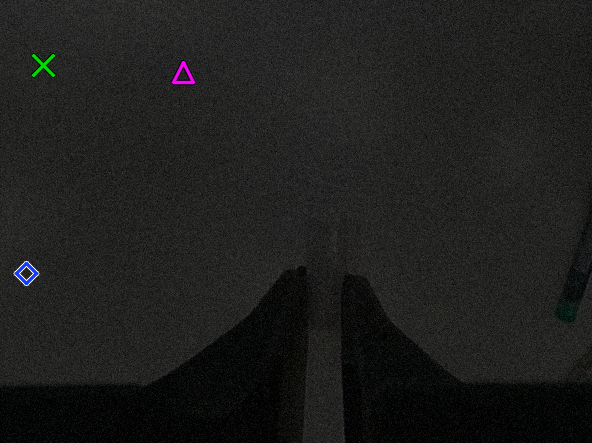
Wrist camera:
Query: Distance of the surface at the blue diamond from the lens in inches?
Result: The camera is 8.6 inches from the surface at the blue diamond.
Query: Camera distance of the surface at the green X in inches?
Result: The depth is 7.9 inches.
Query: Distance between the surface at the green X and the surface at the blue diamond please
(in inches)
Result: Roughly 3.0 inches in a straight line.
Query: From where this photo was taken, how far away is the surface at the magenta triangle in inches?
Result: Approximately 8.4 inches.
